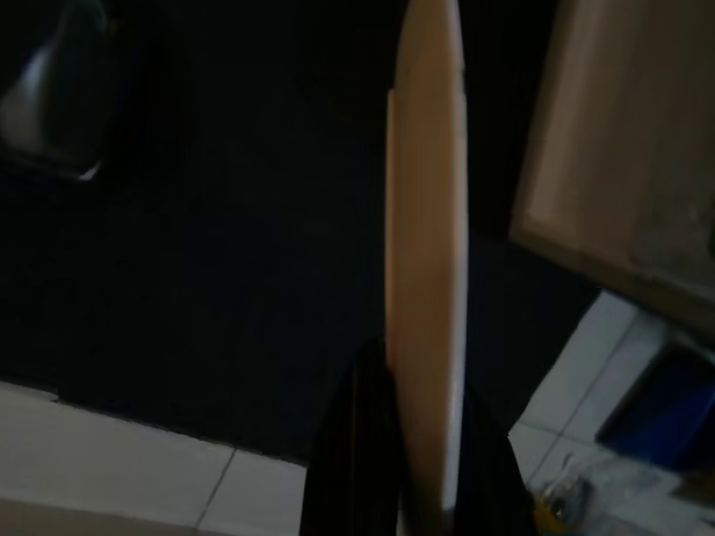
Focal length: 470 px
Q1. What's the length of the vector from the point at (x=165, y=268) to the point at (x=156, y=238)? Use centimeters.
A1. 2.9 centimeters.

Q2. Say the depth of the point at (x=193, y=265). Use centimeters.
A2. 43.2 centimeters.

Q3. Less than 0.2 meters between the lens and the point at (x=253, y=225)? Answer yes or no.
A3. No.

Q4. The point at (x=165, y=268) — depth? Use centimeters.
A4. 42.7 centimeters.

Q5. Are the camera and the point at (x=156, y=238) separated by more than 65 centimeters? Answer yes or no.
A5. No.

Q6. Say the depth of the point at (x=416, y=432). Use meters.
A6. 0.076 meters.

